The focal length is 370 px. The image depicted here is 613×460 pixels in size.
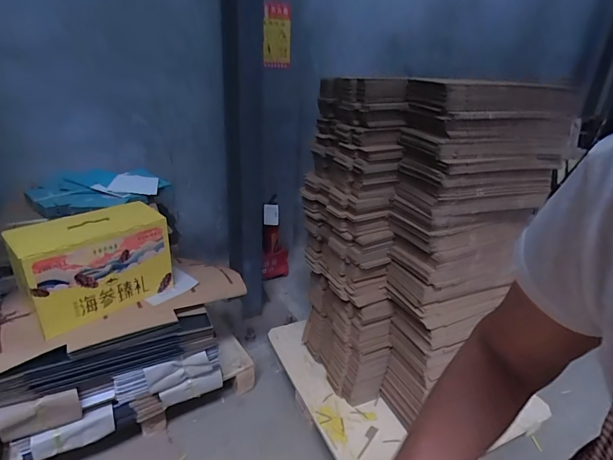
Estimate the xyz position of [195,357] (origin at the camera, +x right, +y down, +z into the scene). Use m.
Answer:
(-0.376, 0.431, 1.252)

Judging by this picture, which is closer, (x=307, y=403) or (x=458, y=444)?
(x=458, y=444)

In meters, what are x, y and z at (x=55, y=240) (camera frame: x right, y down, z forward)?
(-0.735, 0.031, 1.082)

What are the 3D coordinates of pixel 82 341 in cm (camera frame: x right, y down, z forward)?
(-67.0, 33.4, 110.7)

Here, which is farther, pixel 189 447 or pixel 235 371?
pixel 235 371

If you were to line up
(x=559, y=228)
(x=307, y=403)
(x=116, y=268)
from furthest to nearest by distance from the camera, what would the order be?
1. (x=307, y=403)
2. (x=116, y=268)
3. (x=559, y=228)

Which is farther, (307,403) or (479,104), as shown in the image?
(307,403)

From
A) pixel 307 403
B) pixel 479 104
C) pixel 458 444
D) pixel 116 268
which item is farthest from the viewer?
pixel 307 403

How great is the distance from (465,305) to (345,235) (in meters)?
0.450

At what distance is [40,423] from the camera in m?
1.076

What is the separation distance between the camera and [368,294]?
1.266 metres

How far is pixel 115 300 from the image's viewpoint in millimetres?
1162

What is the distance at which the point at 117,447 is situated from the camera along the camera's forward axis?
1.301m

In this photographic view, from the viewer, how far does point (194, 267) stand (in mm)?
1409

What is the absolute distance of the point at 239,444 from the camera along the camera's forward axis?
1366mm

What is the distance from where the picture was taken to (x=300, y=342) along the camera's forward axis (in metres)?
1.728

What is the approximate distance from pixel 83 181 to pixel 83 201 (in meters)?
0.212

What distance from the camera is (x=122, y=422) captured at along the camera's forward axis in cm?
123.0

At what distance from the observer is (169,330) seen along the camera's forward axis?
3.812ft

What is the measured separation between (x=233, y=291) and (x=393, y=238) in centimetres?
63.2

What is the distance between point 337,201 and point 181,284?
64.0cm

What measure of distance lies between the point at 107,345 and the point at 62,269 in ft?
0.825

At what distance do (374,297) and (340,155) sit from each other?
1.618ft
